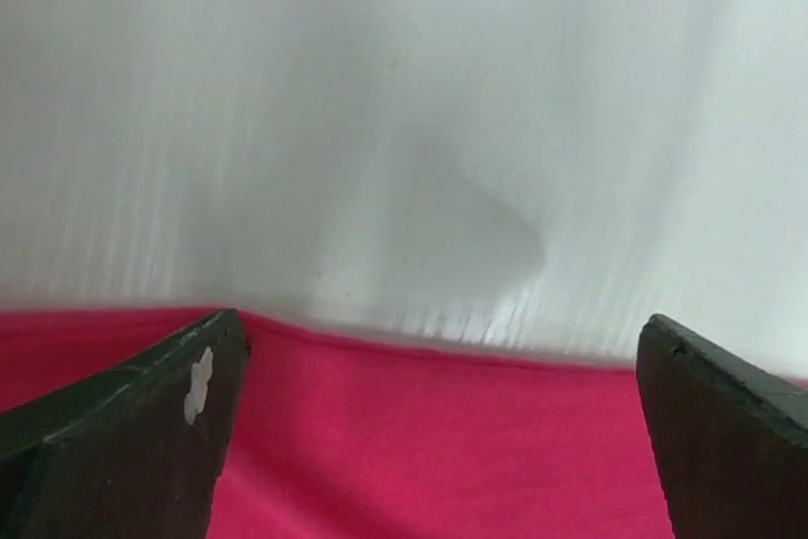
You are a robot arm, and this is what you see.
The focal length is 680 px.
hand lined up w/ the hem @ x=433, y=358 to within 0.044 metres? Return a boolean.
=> True
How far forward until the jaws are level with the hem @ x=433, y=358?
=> The hem @ x=433, y=358 is 0.3 inches ahead.
